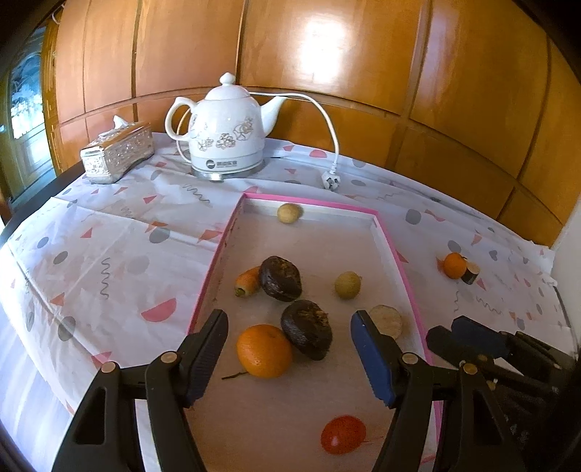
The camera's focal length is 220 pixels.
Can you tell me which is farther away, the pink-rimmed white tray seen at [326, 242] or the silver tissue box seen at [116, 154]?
silver tissue box
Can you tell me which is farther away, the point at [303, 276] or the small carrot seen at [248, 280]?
point at [303, 276]
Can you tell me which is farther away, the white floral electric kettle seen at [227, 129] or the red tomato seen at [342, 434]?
white floral electric kettle
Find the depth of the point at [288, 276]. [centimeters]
19
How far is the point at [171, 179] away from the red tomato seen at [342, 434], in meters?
0.43
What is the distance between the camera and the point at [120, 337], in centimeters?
15
